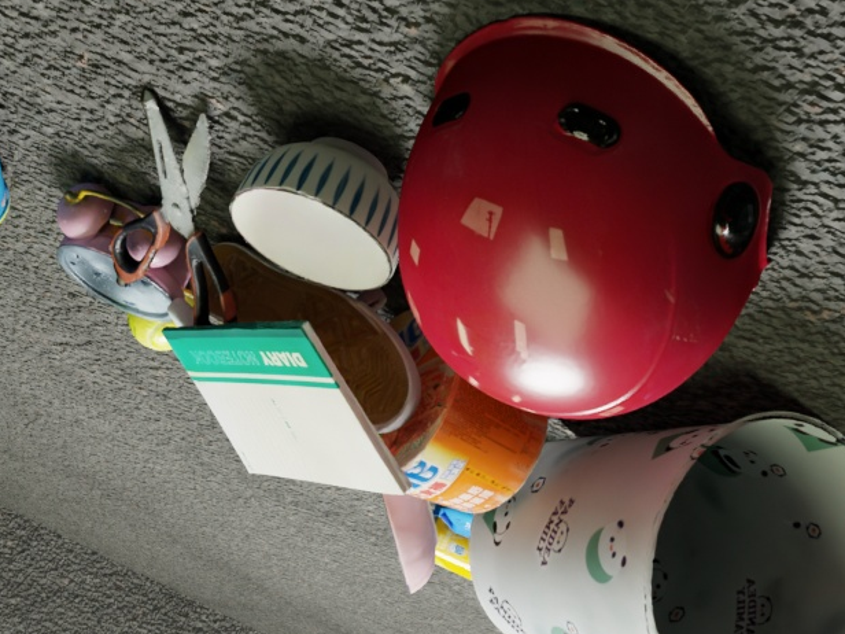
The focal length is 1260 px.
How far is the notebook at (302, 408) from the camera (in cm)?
95.7
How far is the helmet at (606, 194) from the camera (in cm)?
70.0
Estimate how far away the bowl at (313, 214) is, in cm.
83.2
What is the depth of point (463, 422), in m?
0.936
